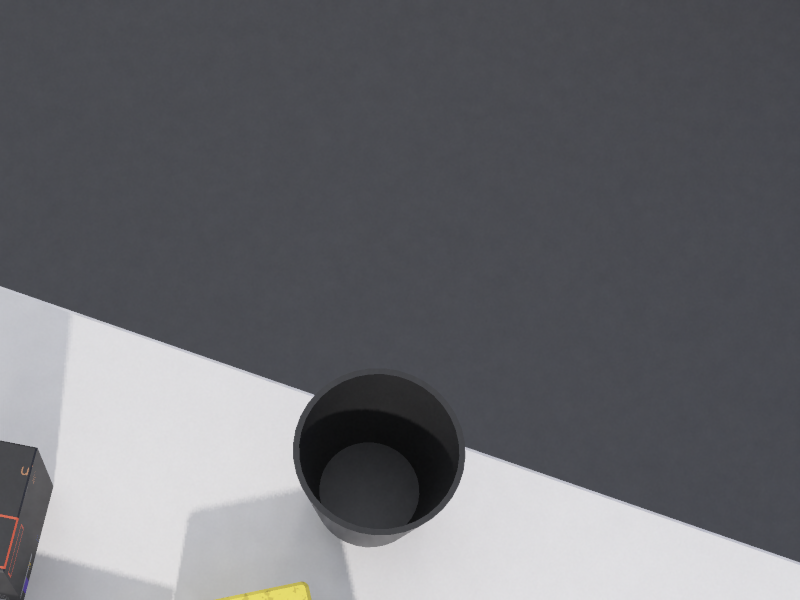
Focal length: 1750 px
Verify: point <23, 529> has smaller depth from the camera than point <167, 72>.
yes

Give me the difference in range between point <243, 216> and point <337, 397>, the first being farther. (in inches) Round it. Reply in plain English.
Point <243, 216> sits 34 inches further back.

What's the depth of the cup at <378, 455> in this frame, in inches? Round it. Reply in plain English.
36 inches from the camera.

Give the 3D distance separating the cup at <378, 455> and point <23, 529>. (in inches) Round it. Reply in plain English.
I get 7 inches.

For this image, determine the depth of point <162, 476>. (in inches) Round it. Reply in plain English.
36 inches.

